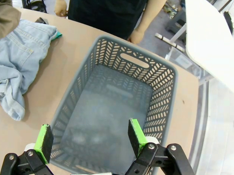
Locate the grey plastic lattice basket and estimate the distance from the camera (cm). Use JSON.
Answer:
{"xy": [161, 92], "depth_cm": 35.9}

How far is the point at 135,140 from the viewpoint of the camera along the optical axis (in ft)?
0.366

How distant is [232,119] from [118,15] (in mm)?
1421

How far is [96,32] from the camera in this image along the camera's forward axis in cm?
46.6

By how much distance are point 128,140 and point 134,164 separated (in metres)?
0.291

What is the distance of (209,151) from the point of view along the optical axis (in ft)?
3.702

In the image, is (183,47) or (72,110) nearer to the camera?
(72,110)

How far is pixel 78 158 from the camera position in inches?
12.02

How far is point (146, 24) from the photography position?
0.593 m

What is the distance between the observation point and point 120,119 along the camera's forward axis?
14.48 inches

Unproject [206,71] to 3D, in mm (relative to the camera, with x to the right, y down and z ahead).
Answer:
(1293, -240, 1673)

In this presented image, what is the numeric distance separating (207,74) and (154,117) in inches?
24.20

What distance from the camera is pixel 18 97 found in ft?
0.907

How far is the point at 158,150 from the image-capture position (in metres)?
0.093

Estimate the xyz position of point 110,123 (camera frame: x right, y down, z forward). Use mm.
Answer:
(-18, 98, 358)

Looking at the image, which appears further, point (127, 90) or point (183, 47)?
point (183, 47)

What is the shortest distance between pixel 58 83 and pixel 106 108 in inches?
6.14
